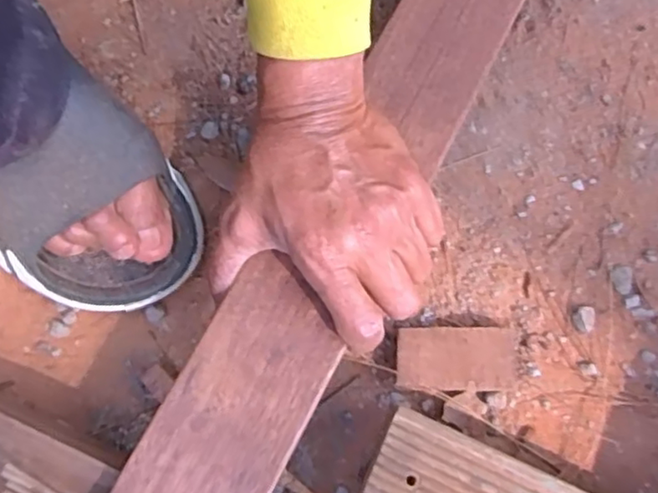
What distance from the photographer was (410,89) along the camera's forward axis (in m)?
0.358

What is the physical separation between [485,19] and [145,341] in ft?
0.898

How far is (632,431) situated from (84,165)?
0.334m

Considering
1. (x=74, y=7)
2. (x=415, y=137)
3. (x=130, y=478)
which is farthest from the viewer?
(x=74, y=7)

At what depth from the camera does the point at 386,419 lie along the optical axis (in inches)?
14.19

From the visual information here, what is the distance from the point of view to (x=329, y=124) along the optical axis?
0.310 metres

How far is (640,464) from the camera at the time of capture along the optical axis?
0.347m

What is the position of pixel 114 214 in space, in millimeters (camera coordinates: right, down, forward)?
(-119, -18, 363)

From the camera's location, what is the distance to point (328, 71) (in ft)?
0.987

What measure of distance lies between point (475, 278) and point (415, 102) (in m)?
0.108

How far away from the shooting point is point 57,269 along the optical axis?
37.2cm

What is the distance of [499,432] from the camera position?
1.156 feet

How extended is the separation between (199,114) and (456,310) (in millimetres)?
201

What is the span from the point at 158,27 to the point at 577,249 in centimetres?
30.4

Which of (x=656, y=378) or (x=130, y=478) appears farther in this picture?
(x=656, y=378)

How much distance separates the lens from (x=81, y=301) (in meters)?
0.367

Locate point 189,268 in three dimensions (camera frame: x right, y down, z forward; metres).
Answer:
(-0.081, 0.013, 0.376)

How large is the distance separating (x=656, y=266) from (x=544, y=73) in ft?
0.454

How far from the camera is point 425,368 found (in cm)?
35.1

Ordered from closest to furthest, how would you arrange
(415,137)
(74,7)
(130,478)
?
1. (130,478)
2. (415,137)
3. (74,7)

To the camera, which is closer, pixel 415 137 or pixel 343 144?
pixel 343 144

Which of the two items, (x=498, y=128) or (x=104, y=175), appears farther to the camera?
(x=498, y=128)

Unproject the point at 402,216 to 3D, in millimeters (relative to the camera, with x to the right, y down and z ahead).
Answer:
(36, -15, 309)
